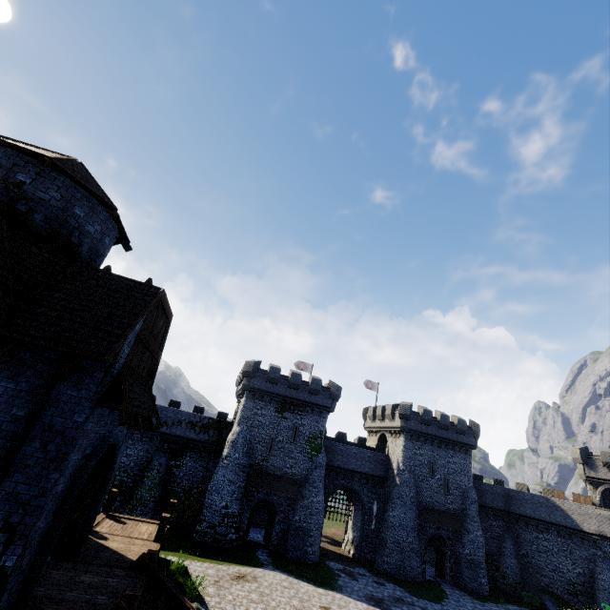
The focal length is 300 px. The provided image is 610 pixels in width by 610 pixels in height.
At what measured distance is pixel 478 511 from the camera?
38.2 m

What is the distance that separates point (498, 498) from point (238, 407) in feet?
114

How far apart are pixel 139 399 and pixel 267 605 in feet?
56.8

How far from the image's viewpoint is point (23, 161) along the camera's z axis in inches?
404

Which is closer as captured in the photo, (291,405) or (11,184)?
(11,184)

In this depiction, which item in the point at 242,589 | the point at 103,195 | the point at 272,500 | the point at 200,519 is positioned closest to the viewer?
the point at 103,195

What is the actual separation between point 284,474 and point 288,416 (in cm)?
564

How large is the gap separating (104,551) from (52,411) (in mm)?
7415

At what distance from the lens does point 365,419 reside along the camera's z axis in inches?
1827

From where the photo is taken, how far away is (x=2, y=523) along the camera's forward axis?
6777 mm

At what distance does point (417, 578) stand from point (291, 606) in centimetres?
1915

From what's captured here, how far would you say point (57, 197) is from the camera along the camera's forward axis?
35.1ft

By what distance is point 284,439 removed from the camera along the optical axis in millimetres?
33188

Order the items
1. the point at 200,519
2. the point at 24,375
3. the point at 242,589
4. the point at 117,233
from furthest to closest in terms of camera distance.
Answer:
the point at 200,519 > the point at 242,589 > the point at 117,233 > the point at 24,375

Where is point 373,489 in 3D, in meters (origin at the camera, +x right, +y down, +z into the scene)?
(8.27, 22.39, 37.03)

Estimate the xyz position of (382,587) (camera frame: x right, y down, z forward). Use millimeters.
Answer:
(6877, 25017, 27000)

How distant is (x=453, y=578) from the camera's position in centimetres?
3294

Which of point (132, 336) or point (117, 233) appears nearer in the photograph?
point (132, 336)

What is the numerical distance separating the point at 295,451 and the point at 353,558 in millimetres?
14095

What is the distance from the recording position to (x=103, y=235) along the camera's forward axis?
1246cm

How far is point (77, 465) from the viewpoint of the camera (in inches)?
337

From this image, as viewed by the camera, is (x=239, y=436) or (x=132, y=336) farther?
(x=239, y=436)

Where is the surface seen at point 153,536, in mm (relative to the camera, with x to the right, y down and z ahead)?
(-7020, 10740, 14172)
